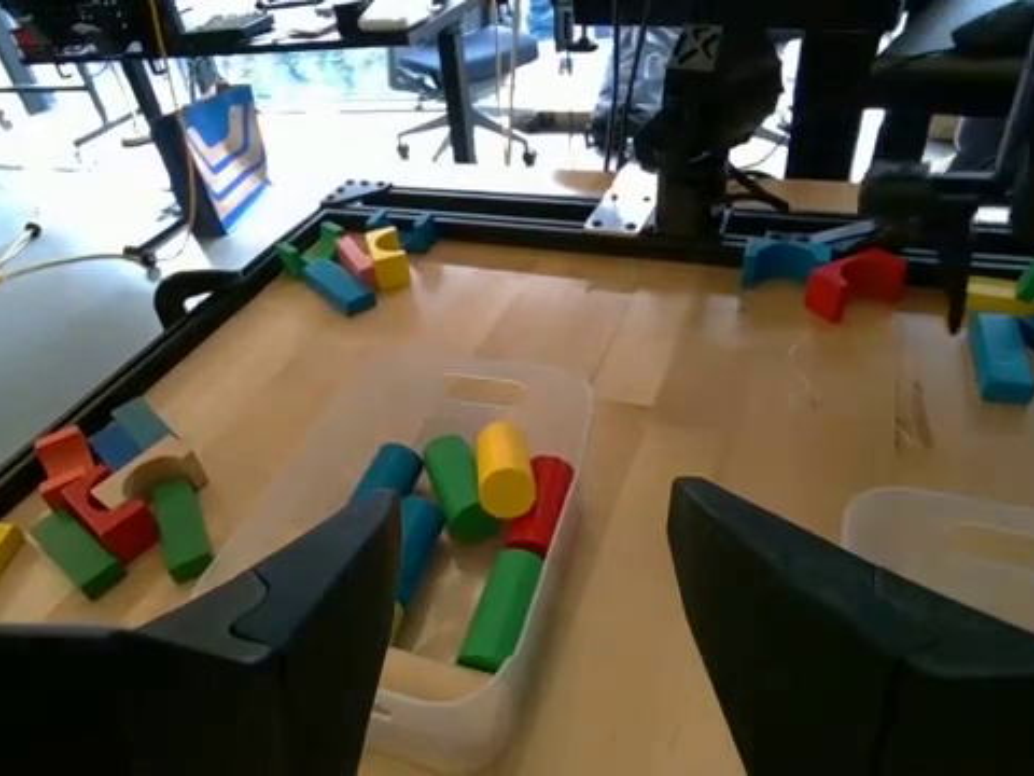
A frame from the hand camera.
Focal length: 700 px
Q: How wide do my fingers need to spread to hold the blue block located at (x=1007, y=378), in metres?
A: about 0.031 metres
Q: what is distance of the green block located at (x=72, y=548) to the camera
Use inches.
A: about 16.5 inches
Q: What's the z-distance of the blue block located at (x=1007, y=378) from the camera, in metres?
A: about 0.416 metres
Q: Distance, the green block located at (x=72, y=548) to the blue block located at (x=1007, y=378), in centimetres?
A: about 57.4 centimetres
